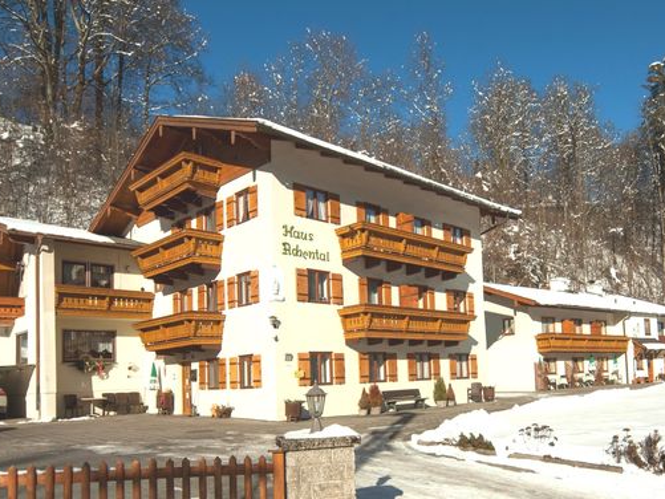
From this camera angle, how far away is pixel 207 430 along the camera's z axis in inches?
892

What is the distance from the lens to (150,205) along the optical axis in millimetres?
31527

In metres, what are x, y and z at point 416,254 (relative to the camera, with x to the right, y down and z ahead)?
(3.37, 0.19, 31.97)

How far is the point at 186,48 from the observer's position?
54.7m

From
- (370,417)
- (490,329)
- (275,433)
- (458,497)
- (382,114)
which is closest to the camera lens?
(458,497)

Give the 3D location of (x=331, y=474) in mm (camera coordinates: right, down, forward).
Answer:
(-15, 2495, 8789)

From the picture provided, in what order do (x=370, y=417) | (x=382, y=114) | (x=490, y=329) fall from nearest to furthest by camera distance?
(x=370, y=417) < (x=490, y=329) < (x=382, y=114)

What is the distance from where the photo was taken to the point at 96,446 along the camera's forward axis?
18.3 m

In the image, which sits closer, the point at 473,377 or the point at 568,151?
the point at 473,377

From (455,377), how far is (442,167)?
23.1 meters

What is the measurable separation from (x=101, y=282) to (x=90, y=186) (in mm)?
19996

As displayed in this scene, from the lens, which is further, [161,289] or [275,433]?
[161,289]

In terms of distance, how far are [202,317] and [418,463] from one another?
15082 millimetres

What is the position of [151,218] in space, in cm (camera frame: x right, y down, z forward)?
(-796, -138, 3498)

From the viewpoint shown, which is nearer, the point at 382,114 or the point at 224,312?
the point at 224,312

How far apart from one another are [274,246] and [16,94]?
120 feet

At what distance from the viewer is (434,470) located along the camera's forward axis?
14.1m

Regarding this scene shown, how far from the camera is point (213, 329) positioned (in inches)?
1138

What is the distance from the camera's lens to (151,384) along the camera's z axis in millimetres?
32168

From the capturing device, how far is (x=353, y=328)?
28855 millimetres

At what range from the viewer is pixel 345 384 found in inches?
1138

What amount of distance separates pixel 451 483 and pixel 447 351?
72.2ft

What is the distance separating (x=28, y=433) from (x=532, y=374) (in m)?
27.5
